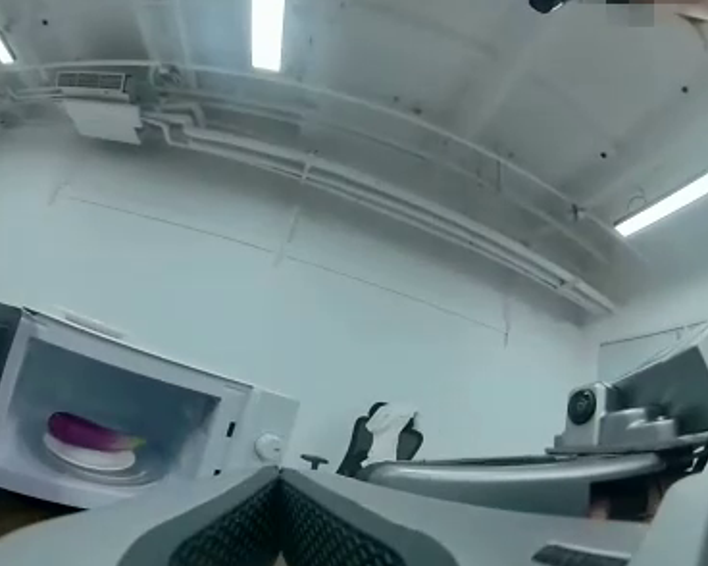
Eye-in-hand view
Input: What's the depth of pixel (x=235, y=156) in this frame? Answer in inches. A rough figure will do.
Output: roughly 91 in
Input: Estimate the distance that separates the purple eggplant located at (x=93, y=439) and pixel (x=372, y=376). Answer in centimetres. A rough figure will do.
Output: roughly 226 cm
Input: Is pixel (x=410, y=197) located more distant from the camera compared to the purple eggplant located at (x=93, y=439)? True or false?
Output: true
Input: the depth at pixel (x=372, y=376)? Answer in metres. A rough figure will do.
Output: roughly 2.41 m
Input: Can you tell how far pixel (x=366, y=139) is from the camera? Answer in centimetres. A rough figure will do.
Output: roughly 267 cm
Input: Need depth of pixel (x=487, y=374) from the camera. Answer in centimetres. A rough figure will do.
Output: roughly 279 cm
